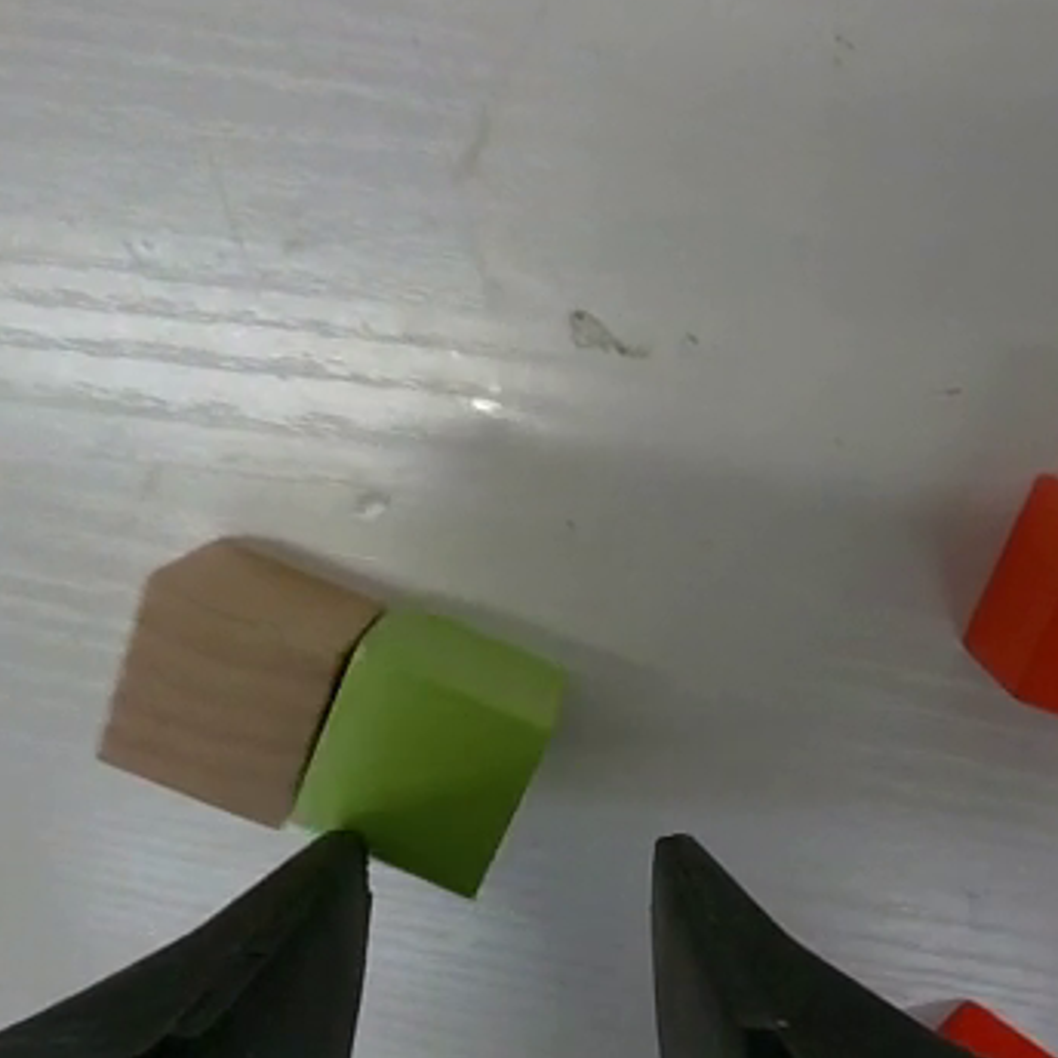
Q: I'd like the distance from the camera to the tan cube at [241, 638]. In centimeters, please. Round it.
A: approximately 14 centimeters
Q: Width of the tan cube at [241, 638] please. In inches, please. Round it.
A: approximately 1 inch
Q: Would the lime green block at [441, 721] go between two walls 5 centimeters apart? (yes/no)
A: yes
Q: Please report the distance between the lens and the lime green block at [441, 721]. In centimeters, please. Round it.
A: approximately 14 centimeters
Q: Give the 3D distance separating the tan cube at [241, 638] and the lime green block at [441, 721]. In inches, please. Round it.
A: approximately 1 inch
